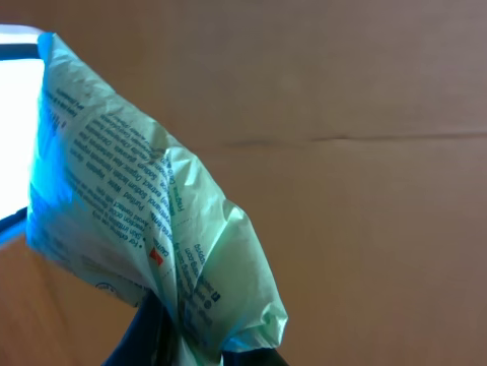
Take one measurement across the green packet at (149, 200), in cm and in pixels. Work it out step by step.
Physical size ~ 4.7 cm
Edges: (83, 279), (191, 153)
Size in the image = sqrt((191 - 83)**2 + (279 - 153)**2) = 166 px
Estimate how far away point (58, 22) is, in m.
0.22
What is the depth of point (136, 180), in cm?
8.5
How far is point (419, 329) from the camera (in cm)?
32.4
